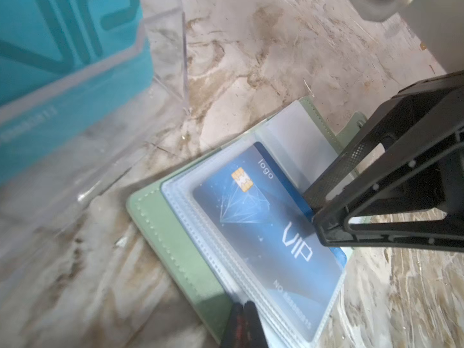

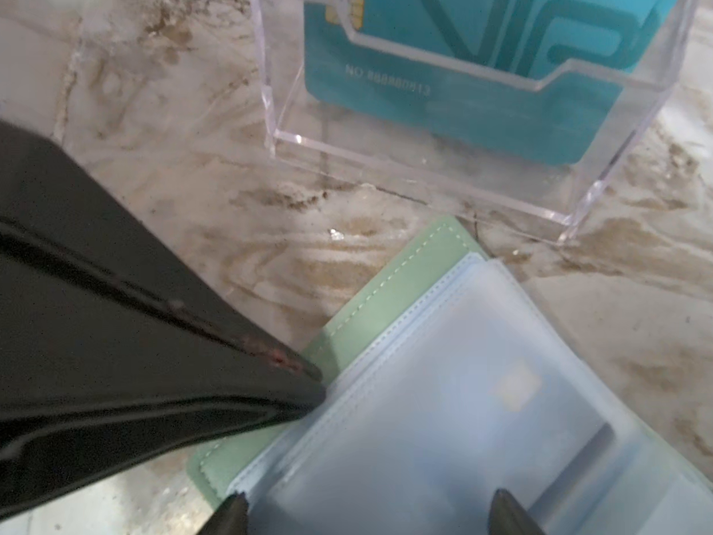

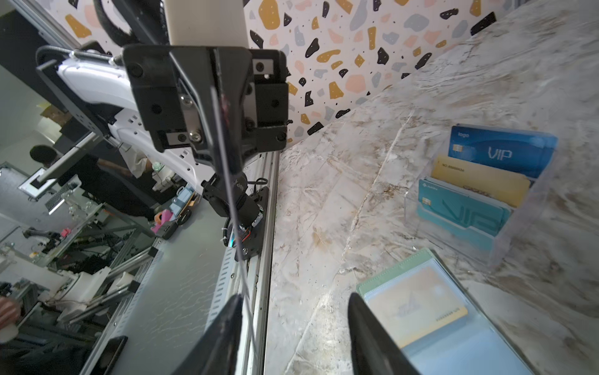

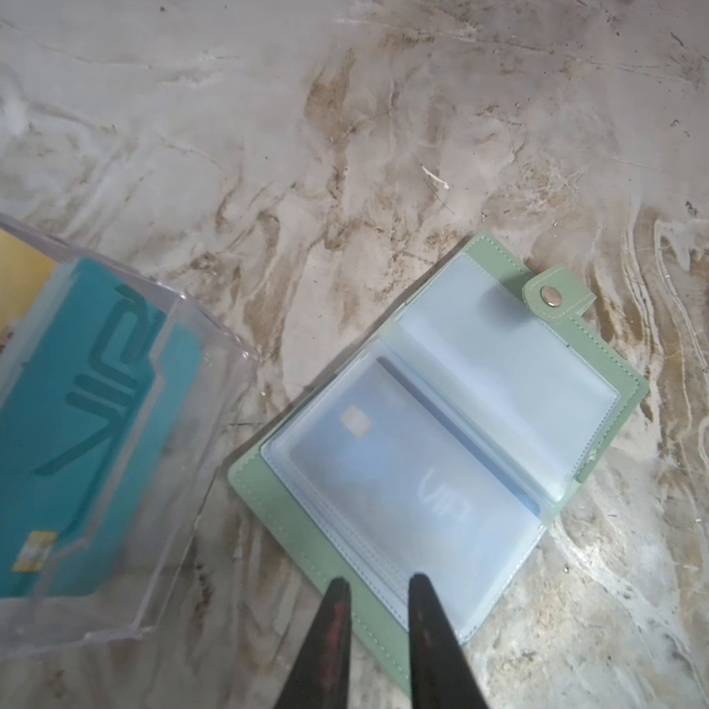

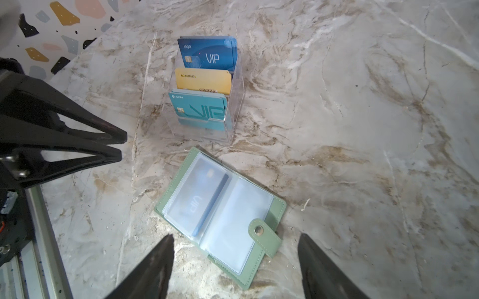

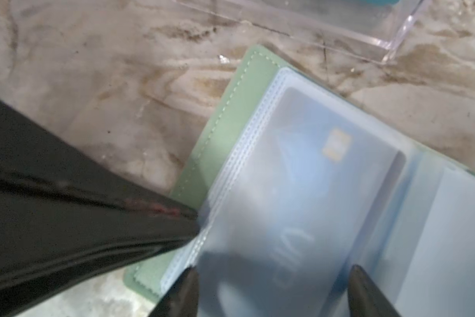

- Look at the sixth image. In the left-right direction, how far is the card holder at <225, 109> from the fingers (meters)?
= left: 0.018
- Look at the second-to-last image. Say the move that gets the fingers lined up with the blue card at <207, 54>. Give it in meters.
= left: 0.038, up: 0.091
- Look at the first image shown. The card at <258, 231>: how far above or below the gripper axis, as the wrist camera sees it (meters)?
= up: 0.024
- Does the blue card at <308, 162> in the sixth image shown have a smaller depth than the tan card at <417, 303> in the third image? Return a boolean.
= True
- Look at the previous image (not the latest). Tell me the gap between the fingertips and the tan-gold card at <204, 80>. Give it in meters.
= 0.210
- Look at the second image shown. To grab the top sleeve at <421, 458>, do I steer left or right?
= right
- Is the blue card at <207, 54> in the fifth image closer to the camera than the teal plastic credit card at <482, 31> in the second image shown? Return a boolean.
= False
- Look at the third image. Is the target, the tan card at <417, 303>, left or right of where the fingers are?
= right
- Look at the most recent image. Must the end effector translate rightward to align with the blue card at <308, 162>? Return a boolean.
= True
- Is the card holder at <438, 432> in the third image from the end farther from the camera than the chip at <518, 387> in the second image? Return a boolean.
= True
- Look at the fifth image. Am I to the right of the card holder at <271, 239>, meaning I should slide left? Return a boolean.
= False
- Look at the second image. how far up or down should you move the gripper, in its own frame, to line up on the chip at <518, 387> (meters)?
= up: 0.019
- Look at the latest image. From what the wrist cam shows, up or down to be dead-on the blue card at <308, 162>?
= up
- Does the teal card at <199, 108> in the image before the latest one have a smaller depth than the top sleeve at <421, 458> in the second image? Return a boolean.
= False
